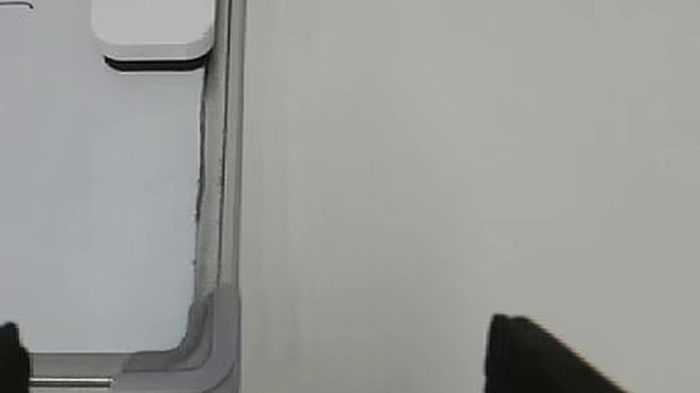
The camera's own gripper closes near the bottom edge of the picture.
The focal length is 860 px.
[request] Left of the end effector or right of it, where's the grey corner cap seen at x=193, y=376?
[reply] left
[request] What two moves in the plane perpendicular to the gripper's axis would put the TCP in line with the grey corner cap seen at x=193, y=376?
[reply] 2.0 centimetres to the left, then 12.2 centimetres down
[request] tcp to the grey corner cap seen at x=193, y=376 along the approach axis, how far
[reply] 16.9 centimetres
